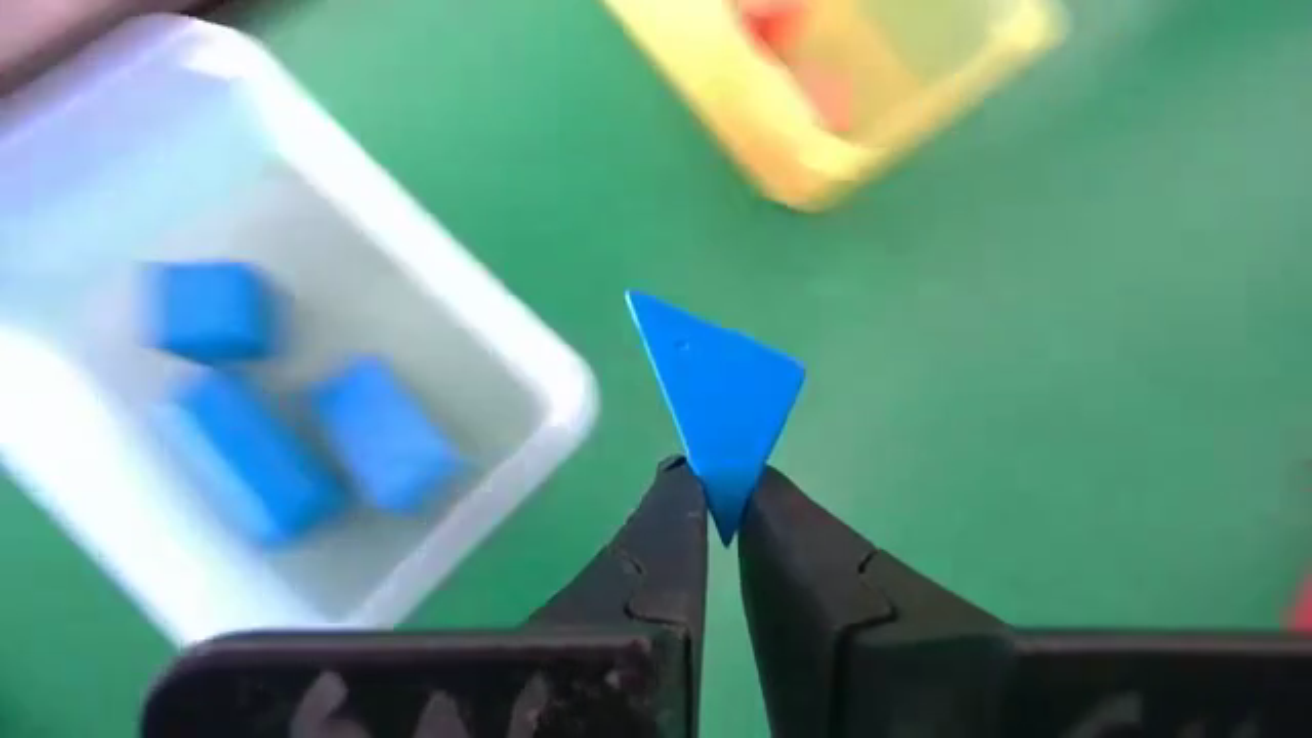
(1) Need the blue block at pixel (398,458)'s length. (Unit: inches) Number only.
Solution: 2.2
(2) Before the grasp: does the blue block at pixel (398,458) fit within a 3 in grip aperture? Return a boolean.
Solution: true
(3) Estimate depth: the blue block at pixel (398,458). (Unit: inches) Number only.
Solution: 9.0
